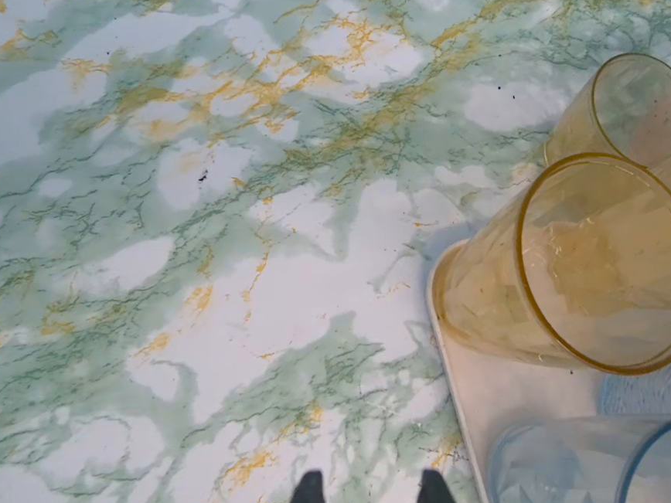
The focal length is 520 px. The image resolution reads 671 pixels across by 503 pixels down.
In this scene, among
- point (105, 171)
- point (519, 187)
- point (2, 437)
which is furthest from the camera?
point (519, 187)

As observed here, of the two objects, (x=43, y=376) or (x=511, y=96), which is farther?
(x=511, y=96)

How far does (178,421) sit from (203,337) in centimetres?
4.4

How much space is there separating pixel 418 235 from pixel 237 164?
0.126 metres

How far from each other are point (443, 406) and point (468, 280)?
103mm

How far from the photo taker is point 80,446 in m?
0.299

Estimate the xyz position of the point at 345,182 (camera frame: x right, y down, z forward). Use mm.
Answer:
(9, -45, 345)

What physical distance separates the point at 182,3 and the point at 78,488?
0.937ft

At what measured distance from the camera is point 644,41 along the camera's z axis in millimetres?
397

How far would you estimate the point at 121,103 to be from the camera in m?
0.338

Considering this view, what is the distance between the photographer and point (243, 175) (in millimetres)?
338

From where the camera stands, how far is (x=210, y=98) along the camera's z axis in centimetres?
34.5

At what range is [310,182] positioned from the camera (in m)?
0.342

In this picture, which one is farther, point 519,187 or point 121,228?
point 519,187

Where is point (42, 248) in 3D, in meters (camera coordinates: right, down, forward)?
(-0.168, -0.004, 0.316)

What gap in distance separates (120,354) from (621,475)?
25.5 cm

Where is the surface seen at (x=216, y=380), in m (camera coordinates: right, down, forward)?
(-0.066, 0.067, 0.313)

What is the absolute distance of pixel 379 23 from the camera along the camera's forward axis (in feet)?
1.219

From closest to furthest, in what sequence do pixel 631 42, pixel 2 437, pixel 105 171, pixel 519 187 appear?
pixel 2 437 < pixel 105 171 < pixel 519 187 < pixel 631 42

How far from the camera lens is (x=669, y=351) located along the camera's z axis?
0.196 meters

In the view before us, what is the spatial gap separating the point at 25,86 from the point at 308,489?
33.6 centimetres

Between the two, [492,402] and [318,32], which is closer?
[492,402]

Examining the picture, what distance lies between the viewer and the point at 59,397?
0.302m
